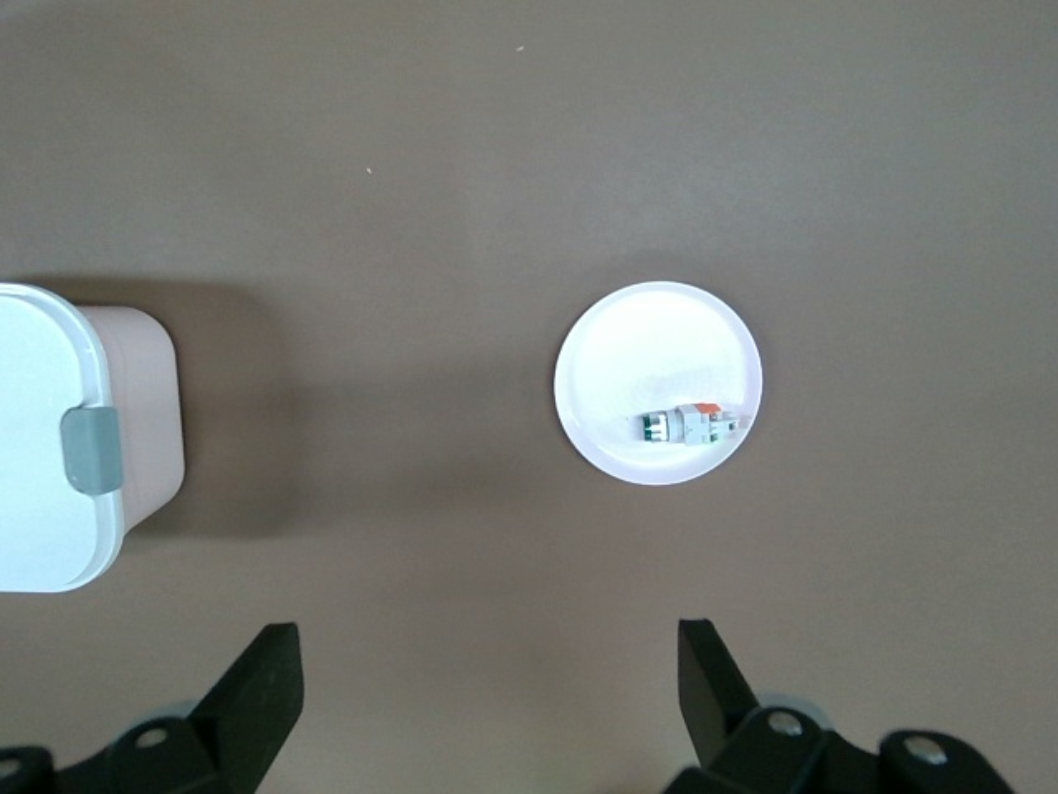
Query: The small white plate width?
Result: About 18.7 cm.
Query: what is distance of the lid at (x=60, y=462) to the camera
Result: About 46.8 cm.
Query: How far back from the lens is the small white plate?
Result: About 58.1 cm.
